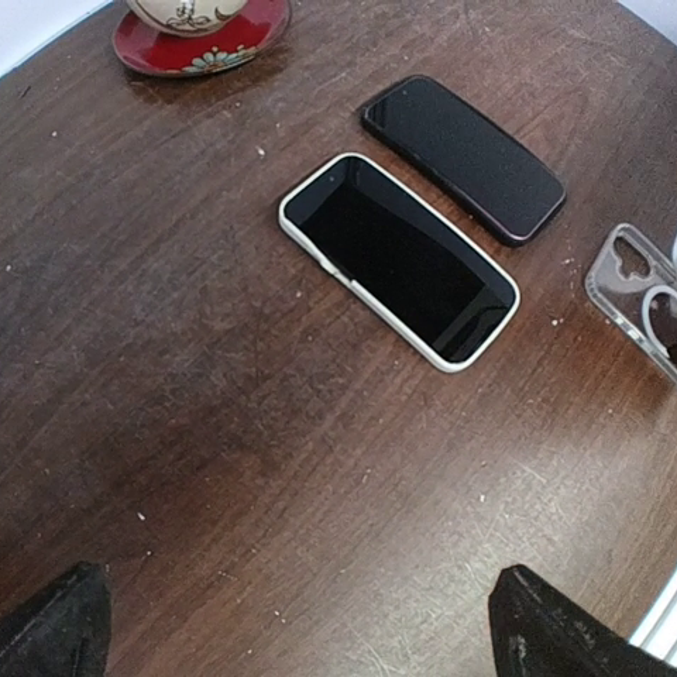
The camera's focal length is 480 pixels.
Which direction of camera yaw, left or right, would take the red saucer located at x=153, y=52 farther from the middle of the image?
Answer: right
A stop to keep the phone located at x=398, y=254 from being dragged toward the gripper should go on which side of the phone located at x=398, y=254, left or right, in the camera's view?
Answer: left
